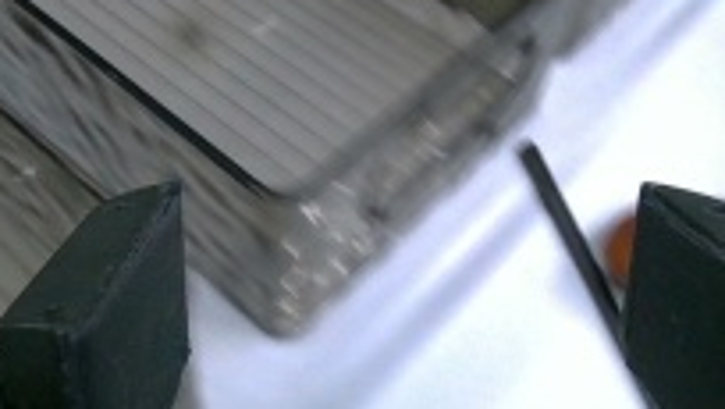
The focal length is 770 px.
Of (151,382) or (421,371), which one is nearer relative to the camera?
(151,382)

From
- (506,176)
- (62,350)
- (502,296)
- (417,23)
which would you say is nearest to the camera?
(62,350)

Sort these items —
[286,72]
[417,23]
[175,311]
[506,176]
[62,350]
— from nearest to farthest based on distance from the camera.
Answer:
[62,350]
[175,311]
[506,176]
[286,72]
[417,23]

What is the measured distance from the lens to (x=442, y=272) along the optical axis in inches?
10.42

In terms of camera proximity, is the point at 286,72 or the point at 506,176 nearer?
the point at 506,176

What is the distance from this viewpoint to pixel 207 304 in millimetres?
250

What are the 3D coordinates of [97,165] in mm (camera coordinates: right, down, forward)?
(-90, -13, 260)

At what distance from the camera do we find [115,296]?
73 millimetres

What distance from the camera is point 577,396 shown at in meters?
0.243

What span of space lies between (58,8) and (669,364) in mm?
307

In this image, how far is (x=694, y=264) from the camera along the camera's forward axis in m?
0.084

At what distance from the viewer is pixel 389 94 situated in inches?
12.20

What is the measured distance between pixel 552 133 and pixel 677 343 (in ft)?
0.735

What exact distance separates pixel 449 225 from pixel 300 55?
0.100 meters

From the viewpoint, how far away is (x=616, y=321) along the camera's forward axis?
258 millimetres

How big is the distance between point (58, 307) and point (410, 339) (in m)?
0.188

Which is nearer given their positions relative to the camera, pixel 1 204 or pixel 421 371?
pixel 421 371

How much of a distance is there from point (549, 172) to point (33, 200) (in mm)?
182

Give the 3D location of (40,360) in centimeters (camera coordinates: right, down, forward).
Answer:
(-2.8, 1.4, 6.7)

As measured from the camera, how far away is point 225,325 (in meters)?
0.247

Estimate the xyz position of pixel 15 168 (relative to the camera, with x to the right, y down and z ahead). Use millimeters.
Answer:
(-107, -11, 236)

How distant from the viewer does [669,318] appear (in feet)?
0.295

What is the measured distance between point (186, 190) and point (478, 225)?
4.28 inches
